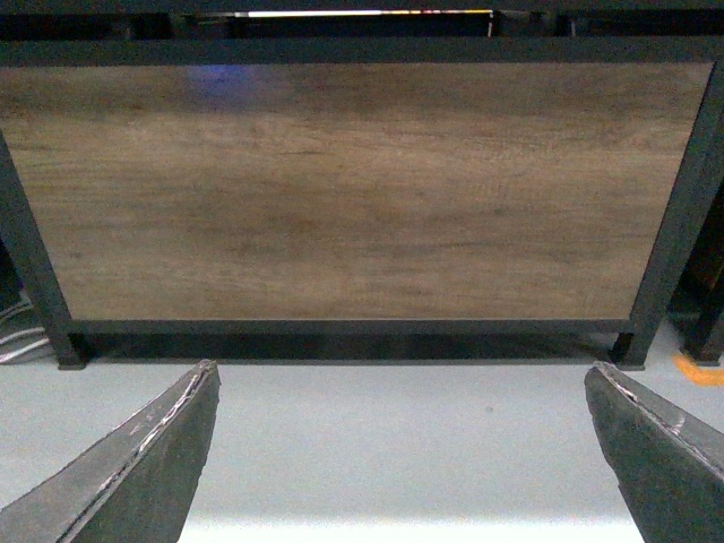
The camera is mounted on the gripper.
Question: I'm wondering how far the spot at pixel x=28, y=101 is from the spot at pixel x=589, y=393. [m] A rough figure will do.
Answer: That's roughly 0.72 m.

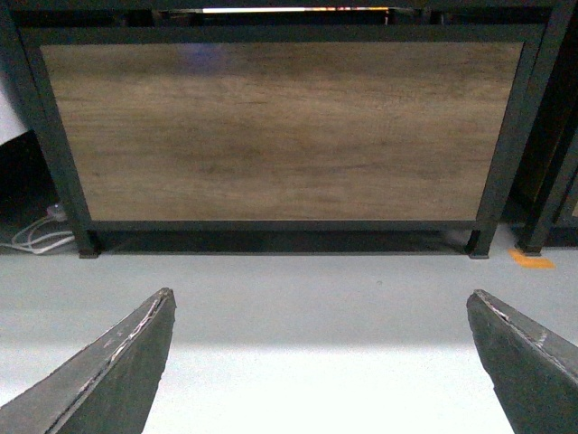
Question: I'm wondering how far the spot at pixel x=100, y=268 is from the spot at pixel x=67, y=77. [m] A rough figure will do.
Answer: That's roughly 0.45 m.

